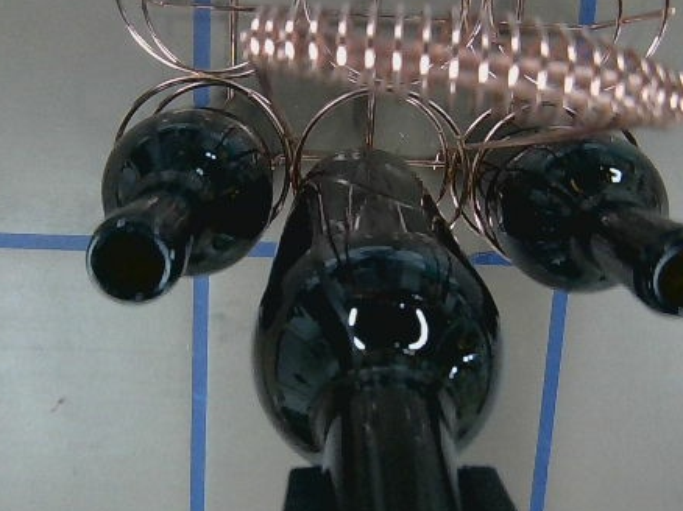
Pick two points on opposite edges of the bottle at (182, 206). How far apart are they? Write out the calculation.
Actual size ≈ 6.9 cm
Edge pixels: (102, 190), (265, 224)
Apparent size = √((265 - 102)² + (224 - 190)²) = 167 px
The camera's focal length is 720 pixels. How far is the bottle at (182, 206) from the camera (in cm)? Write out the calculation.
Distance = focal length · actual size / apparent size = 720 · 6.9 / 167 = 29.7 cm
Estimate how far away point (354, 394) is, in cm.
16.1
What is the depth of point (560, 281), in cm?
31.3
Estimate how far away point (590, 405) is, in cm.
49.5
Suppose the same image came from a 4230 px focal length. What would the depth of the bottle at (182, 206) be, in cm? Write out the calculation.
Distance = focal length · actual size / apparent size = 4230 · 6.9 / 167 = 174.8 cm
